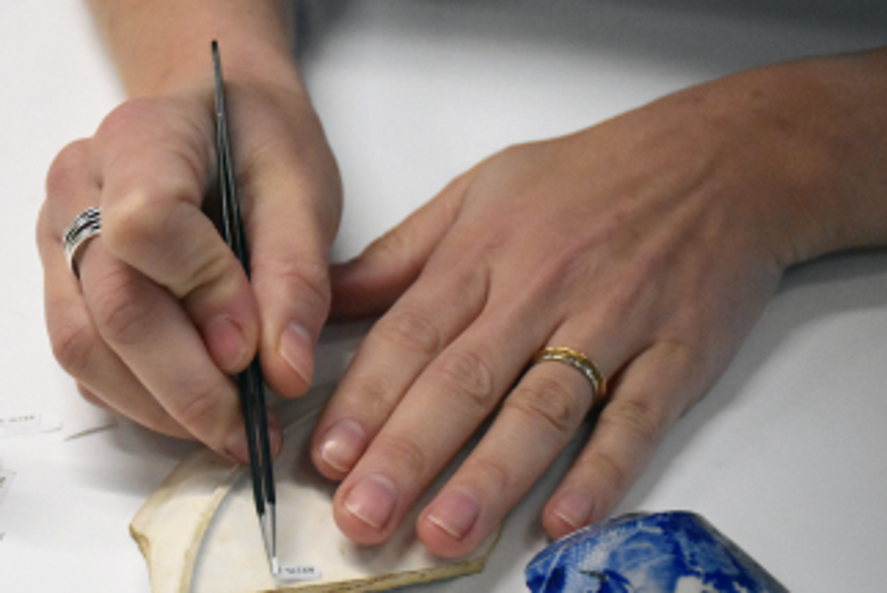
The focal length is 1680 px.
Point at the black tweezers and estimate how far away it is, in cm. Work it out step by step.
Location: (252, 373)
Opposite edges: (213, 42), (274, 572)
Apparent span = √((274 − 213)² + (572 − 42)²) = 533 px
Actual span ≈ 13.6 cm
Distance from the camera = focal length × actual span ÷ apparent span = 1680 × 13.6 ÷ 533 = 42.9 cm
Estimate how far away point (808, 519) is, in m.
0.435
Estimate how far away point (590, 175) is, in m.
0.502
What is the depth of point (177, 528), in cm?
42.5
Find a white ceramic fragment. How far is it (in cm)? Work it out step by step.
Location: (232, 544)
Opposite edges: (130, 530), (494, 541)
Apparent span = √((494 − 130)² + (541 − 530)²) = 364 px
Actual span ≈ 9.2 cm
Distance from the camera = focal length × actual span ÷ apparent span = 1680 × 9.2 ÷ 364 = 42.5 cm
